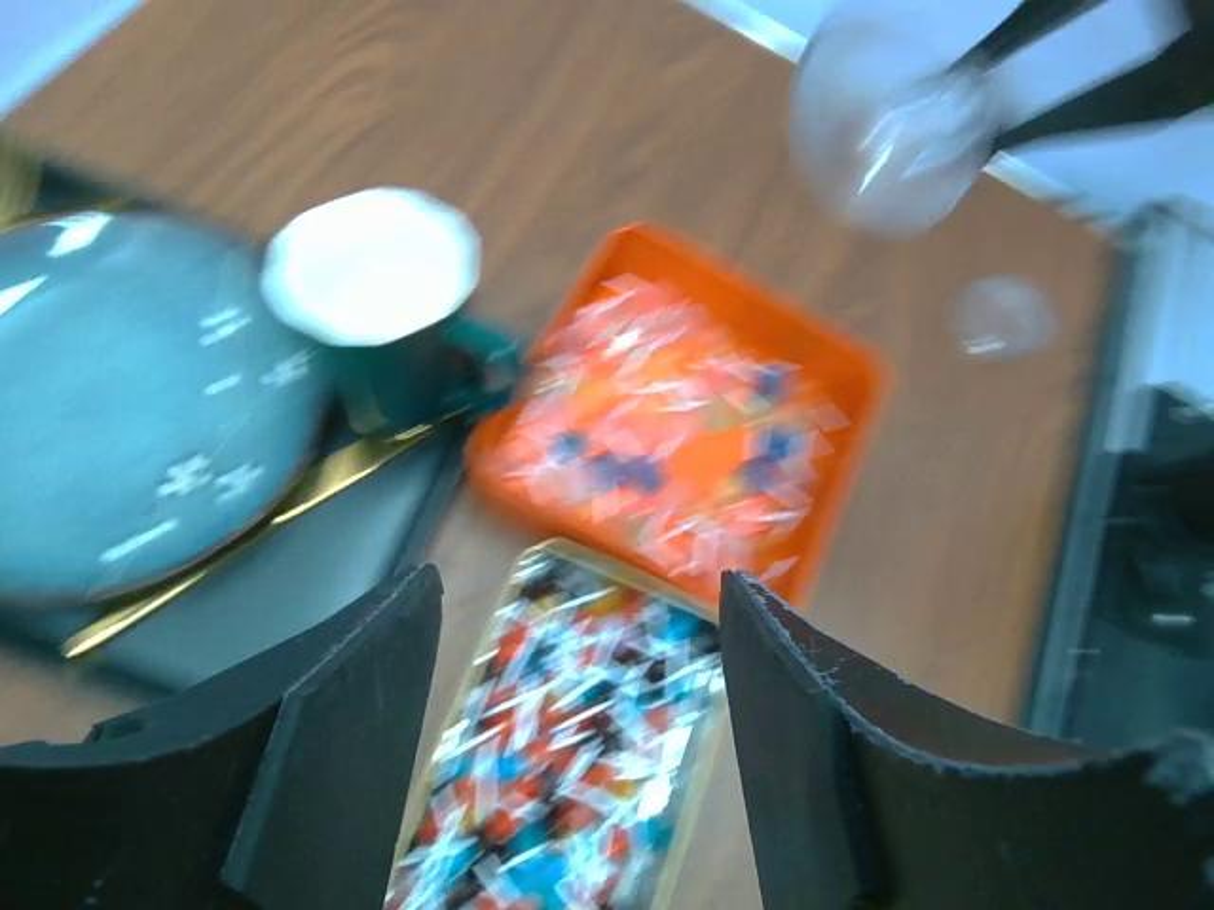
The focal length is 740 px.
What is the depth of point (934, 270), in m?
0.56
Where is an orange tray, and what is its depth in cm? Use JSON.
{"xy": [735, 474], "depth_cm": 44.9}
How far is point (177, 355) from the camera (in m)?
0.39
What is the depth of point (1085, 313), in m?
0.58
